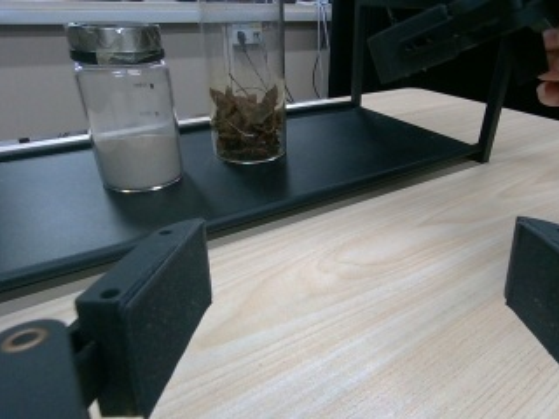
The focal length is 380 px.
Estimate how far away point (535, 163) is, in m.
0.364
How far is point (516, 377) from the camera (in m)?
0.152
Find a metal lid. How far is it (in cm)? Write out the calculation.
Pixel: (123, 42)
Edges: (114, 23), (114, 61)
Apparent span = 61 - 23 = 38 px
Real span ≈ 2.1 cm
Distance from the camera = focal length × real span / apparent span = 380 × 2.1 / 38 = 21.0 cm
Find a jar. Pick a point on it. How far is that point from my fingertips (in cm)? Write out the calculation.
Where the fingertips would meet: pixel (360, 234), depth ≈ 11.4 cm
Jar: pixel (121, 70), depth ≈ 22.9 cm
Ahead = object depth - fingertip depth = 22.9 - 11.4 = 11.5 cm
Right of the fingertips ≈ -13.5 cm
Down from the fingertips ≈ -9.2 cm
Total distance = √(ahead² + right² + down²) = √(11.5² + (-13.5)² + (-9.2)²) = 20.0 cm
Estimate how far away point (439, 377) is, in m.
0.151
